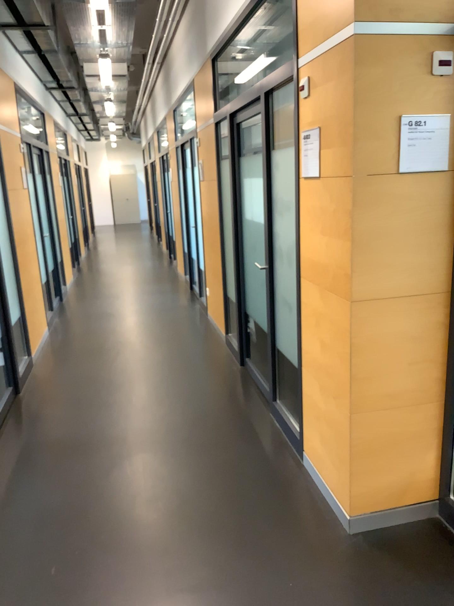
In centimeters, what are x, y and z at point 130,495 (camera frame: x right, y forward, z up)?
(-50, 265, -103)

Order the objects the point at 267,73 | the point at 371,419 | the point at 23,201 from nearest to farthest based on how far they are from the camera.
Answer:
the point at 371,419, the point at 267,73, the point at 23,201

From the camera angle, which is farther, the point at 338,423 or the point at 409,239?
the point at 338,423

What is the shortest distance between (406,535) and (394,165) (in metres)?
1.62

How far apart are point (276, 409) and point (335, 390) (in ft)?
4.34

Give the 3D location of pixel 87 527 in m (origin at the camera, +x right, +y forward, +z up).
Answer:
(-0.66, 2.41, -1.10)

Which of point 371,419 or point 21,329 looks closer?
point 371,419

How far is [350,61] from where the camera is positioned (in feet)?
6.20

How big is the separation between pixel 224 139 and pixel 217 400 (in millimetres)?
2104

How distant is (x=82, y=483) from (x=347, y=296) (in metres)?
1.76

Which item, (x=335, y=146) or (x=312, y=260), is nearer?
(x=335, y=146)

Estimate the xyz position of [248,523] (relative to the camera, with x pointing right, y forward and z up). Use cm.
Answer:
(10, 238, -106)

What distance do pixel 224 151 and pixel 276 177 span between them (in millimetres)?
1322

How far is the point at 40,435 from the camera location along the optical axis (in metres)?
3.31

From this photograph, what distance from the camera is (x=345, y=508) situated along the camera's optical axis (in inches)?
92.0

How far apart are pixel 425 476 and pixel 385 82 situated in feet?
5.68

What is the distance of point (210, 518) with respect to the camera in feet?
7.97

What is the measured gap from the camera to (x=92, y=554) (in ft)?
7.36

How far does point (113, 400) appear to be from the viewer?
3.79 meters

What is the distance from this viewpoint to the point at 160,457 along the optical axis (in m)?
2.99

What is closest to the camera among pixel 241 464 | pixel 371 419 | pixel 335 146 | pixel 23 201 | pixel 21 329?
pixel 335 146

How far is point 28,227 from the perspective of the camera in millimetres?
4586

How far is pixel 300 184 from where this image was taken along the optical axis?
2.47 m
